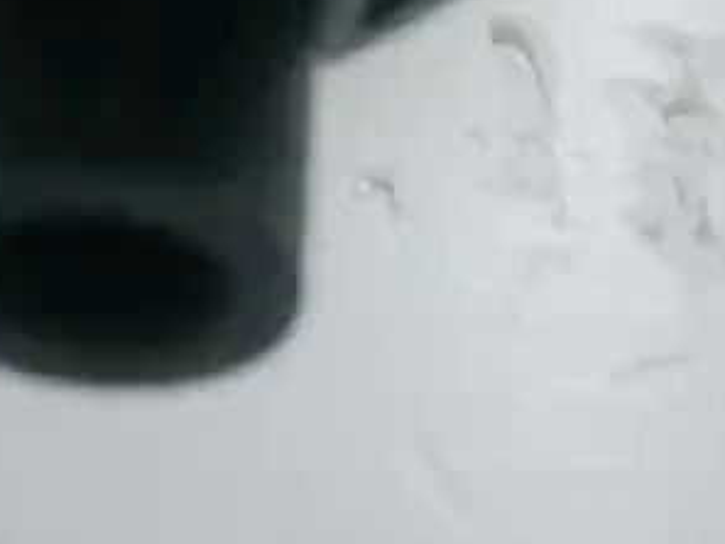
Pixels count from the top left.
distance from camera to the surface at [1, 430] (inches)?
Depth: 10 in.
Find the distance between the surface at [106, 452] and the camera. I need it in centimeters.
Maybe 25 cm.
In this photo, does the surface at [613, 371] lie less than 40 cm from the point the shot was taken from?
Yep
